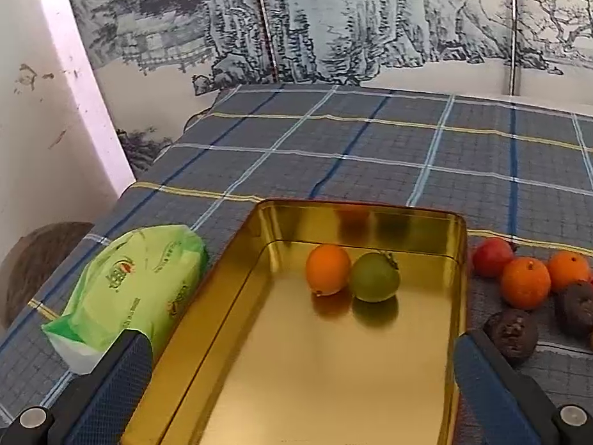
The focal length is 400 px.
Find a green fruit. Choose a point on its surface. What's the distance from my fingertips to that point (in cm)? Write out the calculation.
Where the fingertips would meet: at (302, 326), depth ≈ 13.1 cm
Green fruit: at (373, 277), depth ≈ 28.0 cm
Ahead = object depth − fingertip depth = 28.0 − 13.1 = 14.9 cm
Right of the fingertips ≈ 5.1 cm
Down from the fingertips ≈ 0.4 cm
Distance = √(ahead² + right² + down²) = √(14.9² + 5.1² + 0.4²) = 15.8 cm
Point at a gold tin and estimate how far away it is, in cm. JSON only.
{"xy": [306, 404], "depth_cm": 24.0}
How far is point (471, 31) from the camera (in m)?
0.642
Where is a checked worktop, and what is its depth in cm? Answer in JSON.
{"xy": [434, 148], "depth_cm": 46.9}
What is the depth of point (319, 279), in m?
0.292
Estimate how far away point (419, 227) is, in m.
0.309
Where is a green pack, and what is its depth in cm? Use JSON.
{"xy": [134, 289], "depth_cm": 27.3}
